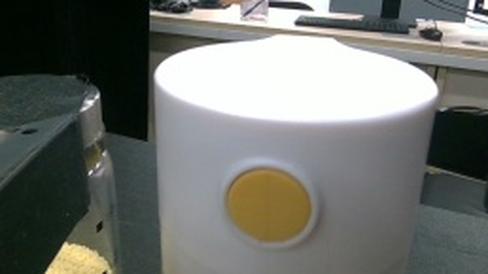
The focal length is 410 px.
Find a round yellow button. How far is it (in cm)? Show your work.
Position in the image: (267, 201)
Edge pixels: (227, 205), (311, 205)
Size in pixels = 311 − 227 = 84 px
Physical size ≈ 1.4 cm
Distance from the camera = focal length × physical size ÷ size in pixels = 410 × 1.4 ÷ 84 = 6.8 cm
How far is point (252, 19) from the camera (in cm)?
165.3
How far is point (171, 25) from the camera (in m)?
1.628
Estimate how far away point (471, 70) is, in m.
1.310
